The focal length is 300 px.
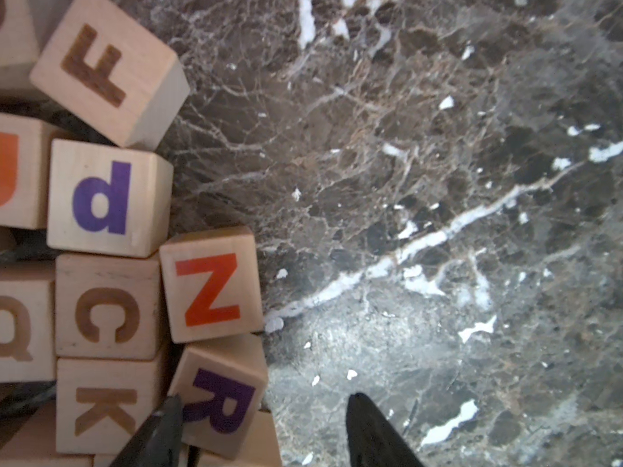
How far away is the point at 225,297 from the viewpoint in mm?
91

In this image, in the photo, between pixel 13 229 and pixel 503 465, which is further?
pixel 503 465

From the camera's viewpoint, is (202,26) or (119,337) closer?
(119,337)

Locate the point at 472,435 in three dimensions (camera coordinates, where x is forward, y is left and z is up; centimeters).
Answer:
(15.8, -7.4, -9.0)

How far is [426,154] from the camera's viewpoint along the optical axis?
0.14 meters

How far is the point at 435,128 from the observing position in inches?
5.35

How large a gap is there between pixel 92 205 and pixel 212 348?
0.180 ft

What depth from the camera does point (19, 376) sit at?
7.6 cm

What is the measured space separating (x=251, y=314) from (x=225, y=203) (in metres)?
0.04

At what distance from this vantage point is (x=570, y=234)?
15.9cm

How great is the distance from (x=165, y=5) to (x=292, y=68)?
51 millimetres

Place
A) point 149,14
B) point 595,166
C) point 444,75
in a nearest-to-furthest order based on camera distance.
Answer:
point 149,14, point 444,75, point 595,166

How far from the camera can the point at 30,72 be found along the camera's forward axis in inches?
2.91

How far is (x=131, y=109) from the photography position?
0.08m

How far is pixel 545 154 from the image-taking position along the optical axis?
0.494 ft

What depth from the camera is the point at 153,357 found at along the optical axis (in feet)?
0.28

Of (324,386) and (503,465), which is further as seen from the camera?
(503,465)

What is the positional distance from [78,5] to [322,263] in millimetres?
112

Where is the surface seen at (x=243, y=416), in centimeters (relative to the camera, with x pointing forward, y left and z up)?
(9.4, 2.2, -5.5)

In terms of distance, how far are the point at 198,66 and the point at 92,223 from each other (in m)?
0.07

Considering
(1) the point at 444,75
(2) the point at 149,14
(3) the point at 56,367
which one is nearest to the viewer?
(3) the point at 56,367

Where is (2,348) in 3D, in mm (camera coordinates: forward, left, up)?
(74, 91, -32)

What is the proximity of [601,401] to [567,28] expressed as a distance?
0.16m
